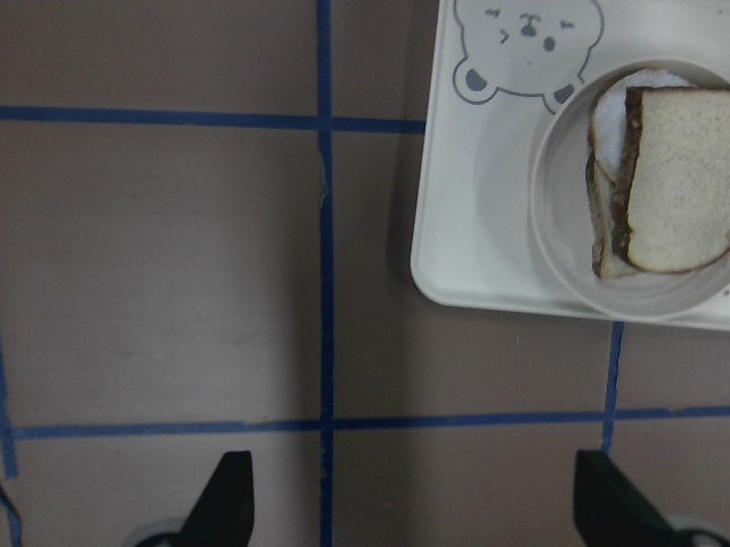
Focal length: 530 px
The planar move that aligns the end effector with the bread at 670,204 is 20.2 cm to the right and 8.3 cm up.
To center the plate at 642,296 on the tool axis, the gripper moves 21.0 cm to the right and 0.9 cm up.
The plate at 642,296 has a depth from the camera of 43.2 cm.
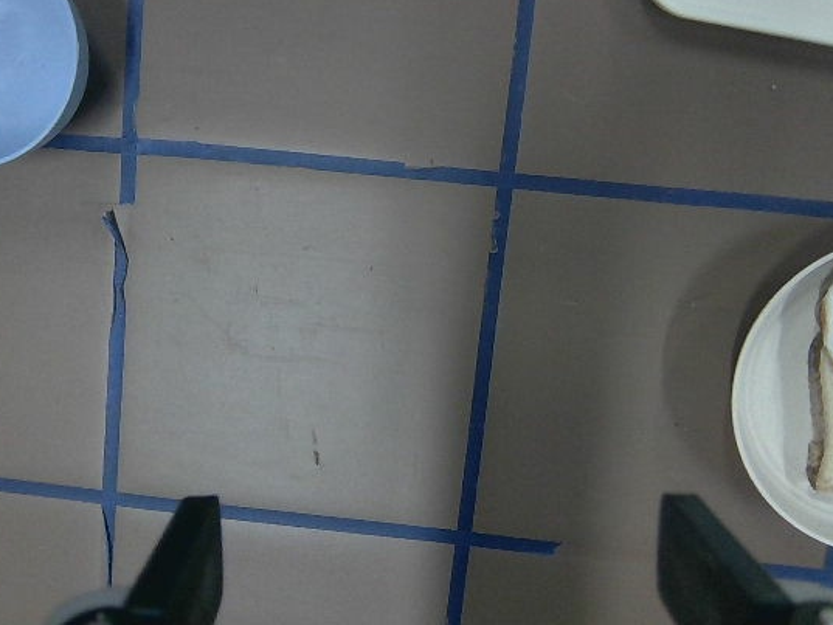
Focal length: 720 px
The plate at 771,404 has a depth from the camera of 45.2 cm.
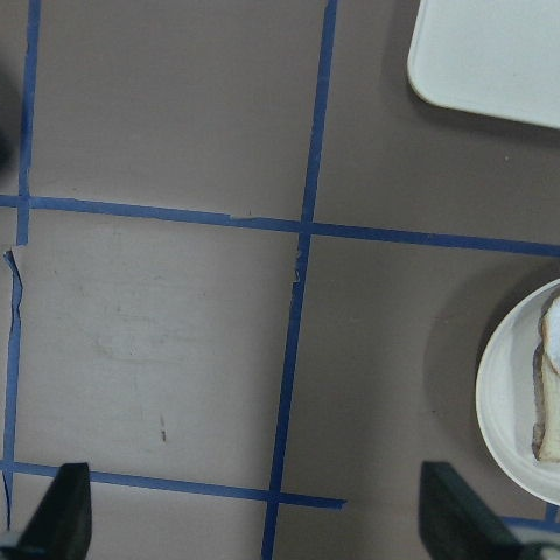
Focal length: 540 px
The plate at 504,387 has a depth from the camera of 45.2 cm.
